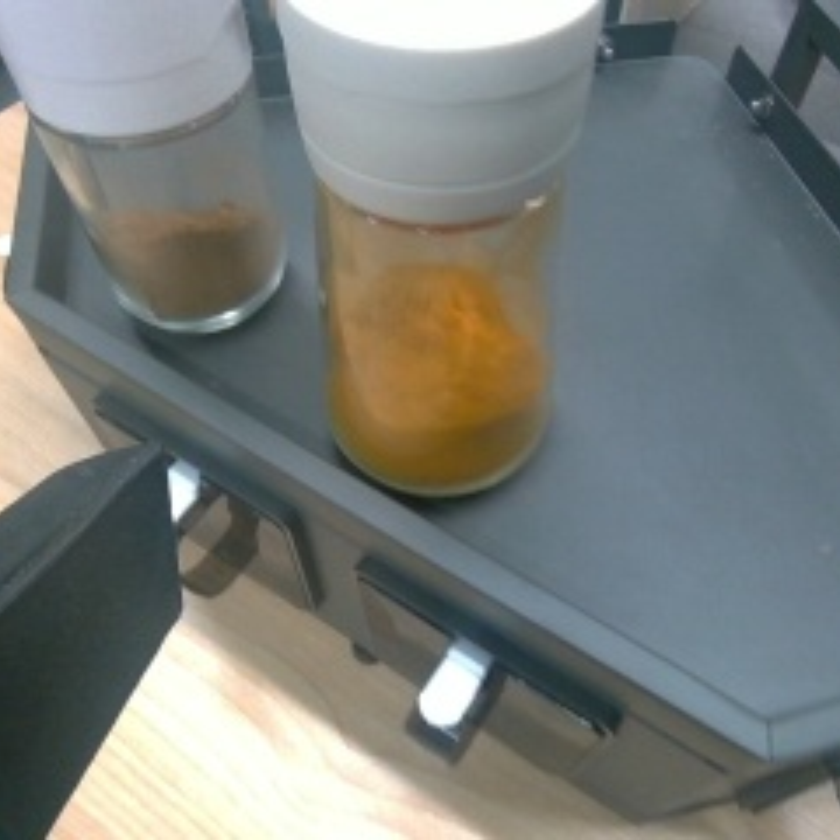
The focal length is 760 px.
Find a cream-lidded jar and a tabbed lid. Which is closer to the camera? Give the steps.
Cream-lidded jar: pixel (131, 71), depth ≈ 16.6 cm
Tabbed lid: pixel (439, 82), depth ≈ 11.4 cm
Compare the depths: 11.4 < 16.6
Answer: tabbed lid
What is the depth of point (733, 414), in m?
0.233
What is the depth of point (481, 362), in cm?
17.1
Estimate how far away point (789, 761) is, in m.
0.162
